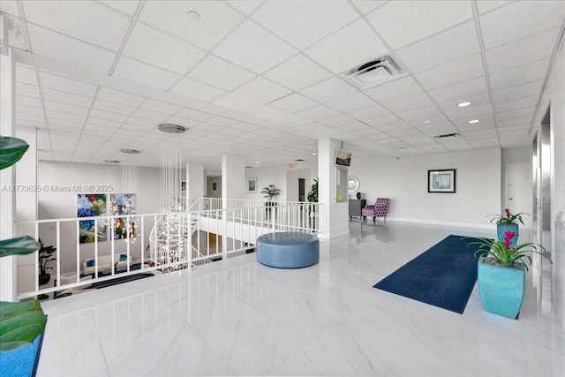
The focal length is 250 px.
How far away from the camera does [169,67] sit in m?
2.79

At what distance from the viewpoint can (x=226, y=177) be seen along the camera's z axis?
8.95 metres

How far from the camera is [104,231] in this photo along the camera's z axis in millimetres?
11344

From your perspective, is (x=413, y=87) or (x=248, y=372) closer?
(x=248, y=372)

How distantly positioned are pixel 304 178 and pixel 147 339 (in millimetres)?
12570

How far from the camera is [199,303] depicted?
9.09 feet

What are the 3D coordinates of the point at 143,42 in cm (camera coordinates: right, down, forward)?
(-129, -135, 232)

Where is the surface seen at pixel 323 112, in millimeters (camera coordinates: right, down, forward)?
(711, -1314, 4340)

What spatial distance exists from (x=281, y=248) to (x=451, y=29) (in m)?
3.25

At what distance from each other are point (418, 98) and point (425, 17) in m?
1.86

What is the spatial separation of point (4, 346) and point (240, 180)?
8.73 metres

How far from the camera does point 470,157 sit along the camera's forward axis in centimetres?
823

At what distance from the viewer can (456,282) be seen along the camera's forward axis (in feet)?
11.2

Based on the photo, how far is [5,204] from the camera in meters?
2.33

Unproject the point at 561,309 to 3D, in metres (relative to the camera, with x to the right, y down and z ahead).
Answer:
(2.60, 1.13, 2.34)

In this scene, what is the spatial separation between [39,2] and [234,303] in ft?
10.0

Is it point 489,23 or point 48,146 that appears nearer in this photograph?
point 489,23

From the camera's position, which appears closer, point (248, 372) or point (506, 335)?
point (248, 372)

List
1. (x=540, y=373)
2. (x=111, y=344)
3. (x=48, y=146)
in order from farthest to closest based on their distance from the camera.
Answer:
(x=48, y=146) → (x=111, y=344) → (x=540, y=373)

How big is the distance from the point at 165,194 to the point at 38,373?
35.2 ft

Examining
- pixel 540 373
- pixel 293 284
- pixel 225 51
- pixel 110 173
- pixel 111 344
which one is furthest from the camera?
pixel 110 173

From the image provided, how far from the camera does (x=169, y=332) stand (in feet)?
7.27

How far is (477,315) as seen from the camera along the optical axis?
2.52m
